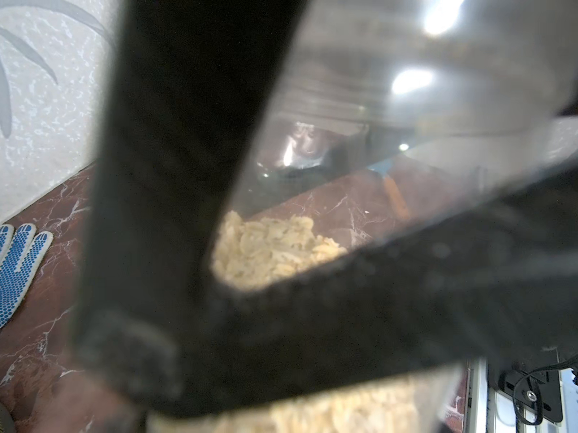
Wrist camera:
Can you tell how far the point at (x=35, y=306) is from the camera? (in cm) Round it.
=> 32 cm.
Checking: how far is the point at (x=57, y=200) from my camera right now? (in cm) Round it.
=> 42 cm.
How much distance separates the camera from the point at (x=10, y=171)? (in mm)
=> 396 mm.
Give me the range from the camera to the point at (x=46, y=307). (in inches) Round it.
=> 13 in.
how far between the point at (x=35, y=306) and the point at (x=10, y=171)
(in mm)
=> 243 mm.
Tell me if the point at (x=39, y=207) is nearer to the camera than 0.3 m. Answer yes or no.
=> No.
